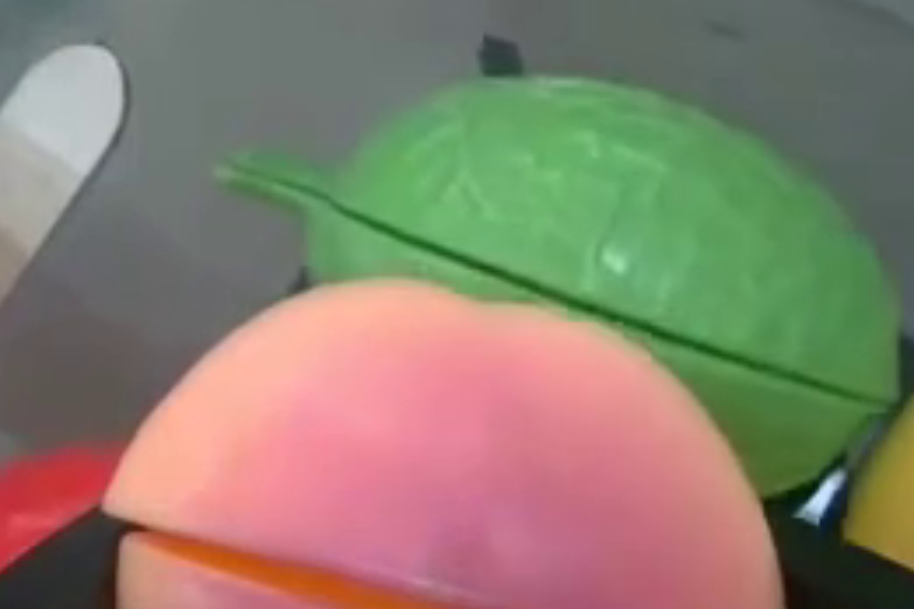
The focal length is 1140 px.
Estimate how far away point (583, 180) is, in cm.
12.0
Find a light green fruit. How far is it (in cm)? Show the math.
Pixel: (562, 194)
Edge pixels: (377, 133), (895, 380)
Span in pixels = sqrt((895 - 377)^2 + (380 - 133)^2) = 574 px
Actual span: about 6.2 cm
Depth = focal length * actual span / span in pixels = 1140 * 6.2 / 574 = 12.3 cm
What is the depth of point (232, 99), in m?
0.196
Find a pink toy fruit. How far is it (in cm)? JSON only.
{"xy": [449, 579], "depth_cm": 7.8}
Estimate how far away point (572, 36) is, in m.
0.177
